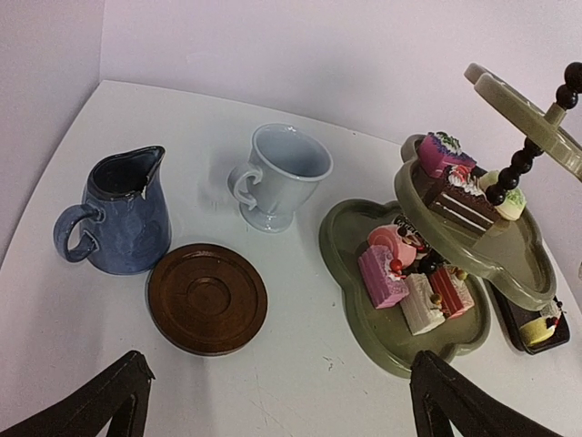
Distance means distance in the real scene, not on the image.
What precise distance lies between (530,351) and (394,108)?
51.6 centimetres

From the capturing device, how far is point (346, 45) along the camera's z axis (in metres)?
0.473

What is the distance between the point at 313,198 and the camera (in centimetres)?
41.7

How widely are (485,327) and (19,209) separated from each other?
0.595 m

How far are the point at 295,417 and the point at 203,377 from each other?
0.280 ft

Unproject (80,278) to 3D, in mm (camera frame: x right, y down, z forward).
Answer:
(-184, 59, 237)

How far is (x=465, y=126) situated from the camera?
2.052 ft

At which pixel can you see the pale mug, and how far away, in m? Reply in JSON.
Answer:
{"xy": [282, 173], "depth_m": 0.278}

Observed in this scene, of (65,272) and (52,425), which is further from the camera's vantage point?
(65,272)

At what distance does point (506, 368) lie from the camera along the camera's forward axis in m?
0.327

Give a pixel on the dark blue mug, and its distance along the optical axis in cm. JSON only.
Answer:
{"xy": [118, 214], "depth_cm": 21.6}

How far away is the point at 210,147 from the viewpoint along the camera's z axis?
415mm

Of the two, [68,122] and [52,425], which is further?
[68,122]

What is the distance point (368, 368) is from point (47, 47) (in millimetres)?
482

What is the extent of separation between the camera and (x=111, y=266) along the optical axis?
0.803ft

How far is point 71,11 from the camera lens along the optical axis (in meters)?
0.258

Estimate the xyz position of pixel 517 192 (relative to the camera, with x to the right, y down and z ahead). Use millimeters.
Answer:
(279, -24, 291)

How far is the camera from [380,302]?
0.318 meters

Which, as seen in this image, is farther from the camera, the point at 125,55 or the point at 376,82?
the point at 376,82
